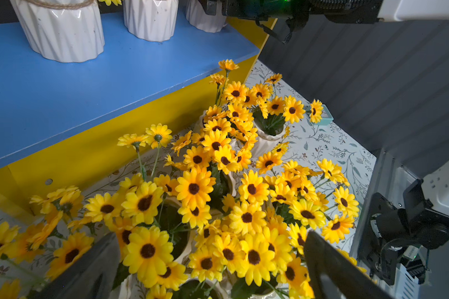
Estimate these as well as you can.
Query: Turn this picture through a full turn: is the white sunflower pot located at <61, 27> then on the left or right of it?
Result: left
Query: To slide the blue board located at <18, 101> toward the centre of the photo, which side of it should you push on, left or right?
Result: left
